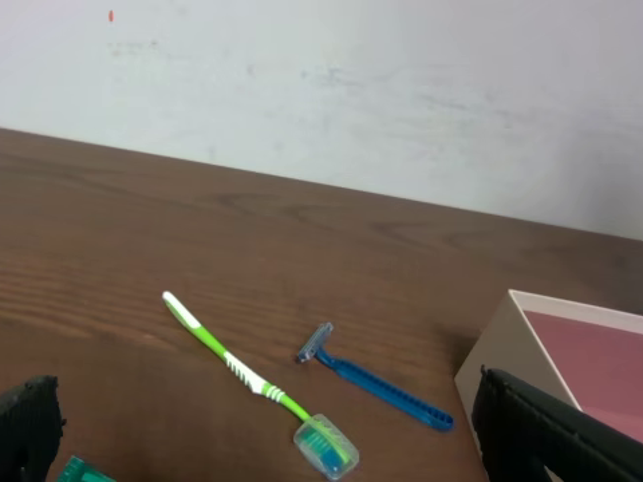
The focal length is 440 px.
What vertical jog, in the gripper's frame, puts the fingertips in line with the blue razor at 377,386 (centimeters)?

Down 16.3 cm.

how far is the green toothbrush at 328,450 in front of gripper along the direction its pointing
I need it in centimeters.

10.6 cm.

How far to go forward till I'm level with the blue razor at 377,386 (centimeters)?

16.9 cm.

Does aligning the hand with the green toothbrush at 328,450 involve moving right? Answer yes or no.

Yes.

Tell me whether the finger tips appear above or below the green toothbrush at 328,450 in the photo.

Above.

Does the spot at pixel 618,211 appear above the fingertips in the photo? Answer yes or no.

Yes.

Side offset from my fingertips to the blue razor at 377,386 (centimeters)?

Right 8.6 cm.

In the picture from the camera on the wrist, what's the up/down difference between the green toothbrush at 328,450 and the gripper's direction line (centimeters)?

Down 15.3 cm.

